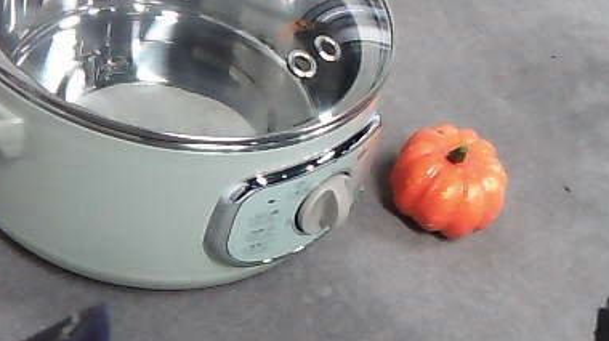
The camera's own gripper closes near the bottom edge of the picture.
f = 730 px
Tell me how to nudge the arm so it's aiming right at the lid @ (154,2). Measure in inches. Needs 4.9 inches left and 0.6 inches up to point at the lid @ (154,2).
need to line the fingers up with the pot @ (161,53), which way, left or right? Should be left.
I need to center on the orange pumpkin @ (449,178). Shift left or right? Right.
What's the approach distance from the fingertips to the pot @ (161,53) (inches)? 14.9 inches more.
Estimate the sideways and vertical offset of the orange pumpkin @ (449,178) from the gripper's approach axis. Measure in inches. The sideways and vertical offset from the gripper's axis to the orange pumpkin @ (449,178) is 2.5 inches right and 3.9 inches down.
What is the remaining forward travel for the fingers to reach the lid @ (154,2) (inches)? That'd be 13.7 inches.
